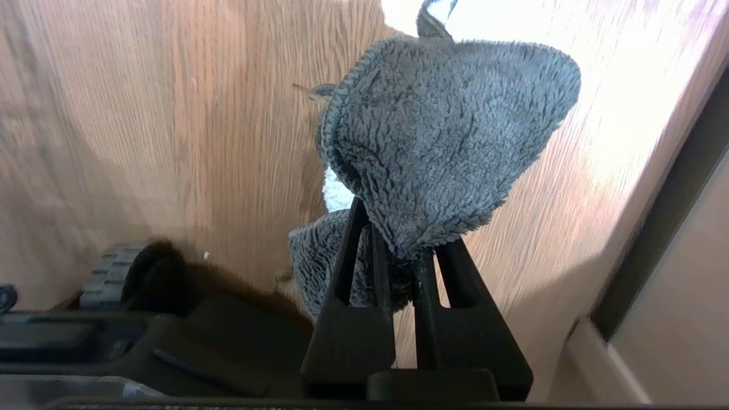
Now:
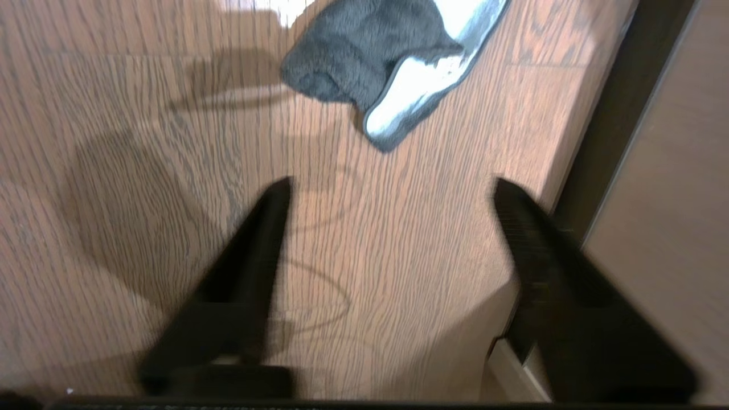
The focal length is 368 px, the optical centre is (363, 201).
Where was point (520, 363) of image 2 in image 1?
[604, 342]
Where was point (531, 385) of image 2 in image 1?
[613, 366]
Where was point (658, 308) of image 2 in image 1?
out of view
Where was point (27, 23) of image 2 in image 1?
out of view
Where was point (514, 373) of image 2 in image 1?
[595, 353]
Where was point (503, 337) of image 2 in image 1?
[589, 317]
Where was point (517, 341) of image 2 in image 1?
[603, 321]
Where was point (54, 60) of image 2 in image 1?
out of view
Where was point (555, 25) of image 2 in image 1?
out of view
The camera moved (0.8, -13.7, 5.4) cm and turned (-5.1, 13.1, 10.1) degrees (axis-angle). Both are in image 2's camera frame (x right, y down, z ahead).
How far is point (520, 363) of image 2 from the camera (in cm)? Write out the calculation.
Same point in image 1: (604, 342)
Lens distortion: small
With the camera's turn undone = (604, 342) rotated by (5.1, -13.1, -10.1) degrees = (509, 261)
Parallax in y = 261 - 363 = -102 px
Pixels from centre = 261 - 201 = 60 px
Depth = (focal length * move down - pixels from centre * move ahead) / parallax = (368 * (-13.7) - 60 * 5.4) / (-102) = (-5041.6 - 324) / (-102) = -5365.6 / (-102) = 52.6 cm
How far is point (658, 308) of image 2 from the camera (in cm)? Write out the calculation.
Same point in image 1: out of view, so can't triangulate
Depth: about 33.4 cm
